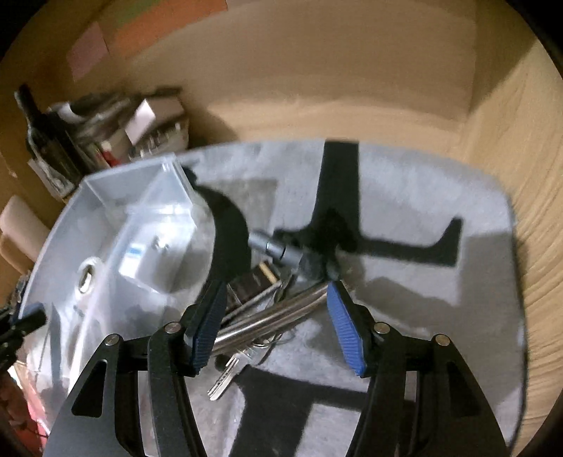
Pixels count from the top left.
hey which is further back, the surface at (258, 300) or the surface at (107, 133)
Reply in plain English. Of the pair the surface at (258, 300) and the surface at (107, 133), the one farther out is the surface at (107, 133).
the depth at the surface at (393, 119)? Reply in plain English. Measured from the camera, the surface at (393, 119) is 23.9 cm away.
How far is the surface at (131, 152) from me, looking through this camera? Reply in plain English. The camera is separated from the surface at (131, 152) by 27.3 cm.
The surface at (220, 285) is how far from the camera? Reply in plain English. From the look of it, the surface at (220, 285) is 9.9 cm from the camera.
